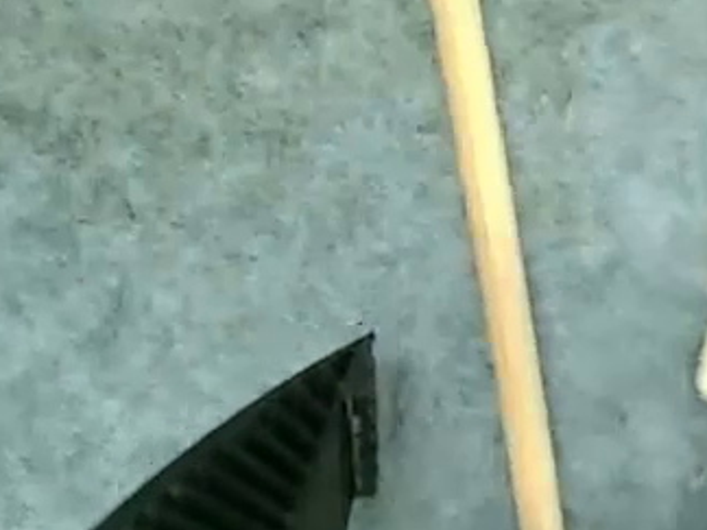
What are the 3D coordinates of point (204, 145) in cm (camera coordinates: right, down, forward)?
(-1.8, -1.5, 12.3)

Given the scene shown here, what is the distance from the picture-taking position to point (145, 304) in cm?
13.0

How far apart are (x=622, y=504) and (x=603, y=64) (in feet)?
0.182

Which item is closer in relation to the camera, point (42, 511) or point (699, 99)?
point (699, 99)

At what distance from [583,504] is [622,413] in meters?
0.014

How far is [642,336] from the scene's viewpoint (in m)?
0.117

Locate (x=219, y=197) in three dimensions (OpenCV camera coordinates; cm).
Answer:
(-1.7, -0.8, 12.4)

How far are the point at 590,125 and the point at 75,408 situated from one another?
0.254ft

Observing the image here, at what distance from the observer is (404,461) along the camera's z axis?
12.9 cm

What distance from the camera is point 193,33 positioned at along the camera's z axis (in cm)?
11.9

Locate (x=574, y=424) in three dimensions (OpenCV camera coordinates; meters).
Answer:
(0.028, 0.020, 0.122)

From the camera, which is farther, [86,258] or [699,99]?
[86,258]

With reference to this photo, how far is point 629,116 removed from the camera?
0.111 metres

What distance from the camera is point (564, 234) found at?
4.57 inches

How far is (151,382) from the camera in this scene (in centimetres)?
13.3

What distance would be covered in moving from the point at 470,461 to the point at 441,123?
1.73 inches

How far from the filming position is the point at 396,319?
12.4 centimetres

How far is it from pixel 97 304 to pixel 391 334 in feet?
0.127

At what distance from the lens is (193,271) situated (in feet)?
0.419

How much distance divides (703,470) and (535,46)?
56 millimetres

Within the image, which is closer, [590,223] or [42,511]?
[590,223]
